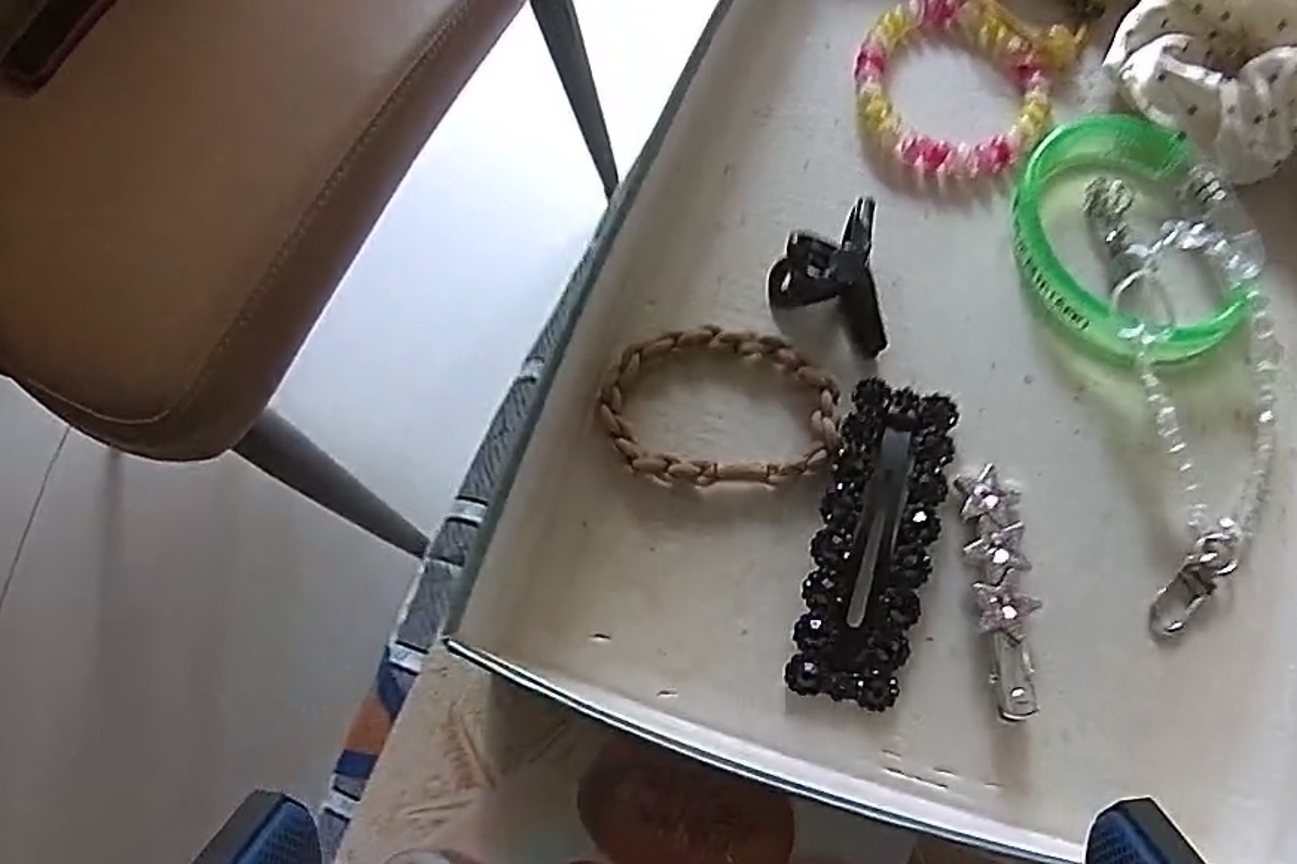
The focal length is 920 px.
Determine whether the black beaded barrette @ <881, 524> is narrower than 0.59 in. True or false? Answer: false
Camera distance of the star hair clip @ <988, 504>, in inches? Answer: 8.7 in
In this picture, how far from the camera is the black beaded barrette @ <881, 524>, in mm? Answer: 220 mm
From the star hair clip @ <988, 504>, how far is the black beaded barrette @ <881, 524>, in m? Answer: 0.028 m
